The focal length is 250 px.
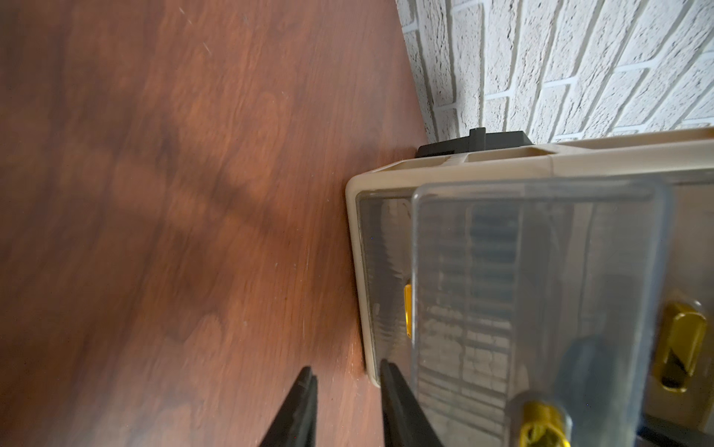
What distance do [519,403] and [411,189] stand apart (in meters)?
0.131

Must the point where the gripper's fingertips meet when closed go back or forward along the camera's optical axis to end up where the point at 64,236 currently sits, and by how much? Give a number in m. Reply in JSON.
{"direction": "back", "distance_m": 0.025}

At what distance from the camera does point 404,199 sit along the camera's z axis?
18.4 centimetres

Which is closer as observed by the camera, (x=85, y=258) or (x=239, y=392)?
(x=85, y=258)

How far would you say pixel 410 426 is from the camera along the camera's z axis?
0.210ft

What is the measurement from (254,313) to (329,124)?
0.135 m

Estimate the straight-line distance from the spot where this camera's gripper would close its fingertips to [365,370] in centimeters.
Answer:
19.1

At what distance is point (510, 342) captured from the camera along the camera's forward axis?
134mm

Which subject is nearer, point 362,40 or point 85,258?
point 85,258

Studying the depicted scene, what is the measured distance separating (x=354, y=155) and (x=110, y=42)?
17.0 cm

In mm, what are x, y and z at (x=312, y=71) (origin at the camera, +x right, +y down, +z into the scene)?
(-26, -101, 171)

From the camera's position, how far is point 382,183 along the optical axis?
0.191m

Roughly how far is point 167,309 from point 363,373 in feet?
0.695

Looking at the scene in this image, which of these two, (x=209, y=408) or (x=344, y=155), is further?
(x=344, y=155)

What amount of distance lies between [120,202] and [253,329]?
7.9 centimetres

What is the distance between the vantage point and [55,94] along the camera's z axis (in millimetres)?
69

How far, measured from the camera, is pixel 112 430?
0.264 feet

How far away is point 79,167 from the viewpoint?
0.073 m

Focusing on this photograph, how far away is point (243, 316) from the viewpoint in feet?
0.409

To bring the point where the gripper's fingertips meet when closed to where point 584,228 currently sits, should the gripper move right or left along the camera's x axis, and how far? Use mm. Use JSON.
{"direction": "right", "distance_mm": 103}

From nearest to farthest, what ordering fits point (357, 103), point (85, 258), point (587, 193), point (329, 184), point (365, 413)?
point (85, 258), point (587, 193), point (329, 184), point (357, 103), point (365, 413)

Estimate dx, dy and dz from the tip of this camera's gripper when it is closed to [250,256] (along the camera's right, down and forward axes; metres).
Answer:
(-0.052, -0.037, 0.032)

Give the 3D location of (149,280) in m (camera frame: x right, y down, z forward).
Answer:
(-0.072, 0.017, 0.089)

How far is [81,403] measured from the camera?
0.243ft

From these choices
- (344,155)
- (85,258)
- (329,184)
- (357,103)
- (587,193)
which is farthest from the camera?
(357,103)

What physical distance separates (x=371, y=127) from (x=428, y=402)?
0.231 meters

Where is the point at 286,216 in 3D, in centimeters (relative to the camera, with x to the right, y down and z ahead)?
(-3.9, -0.7, 15.1)
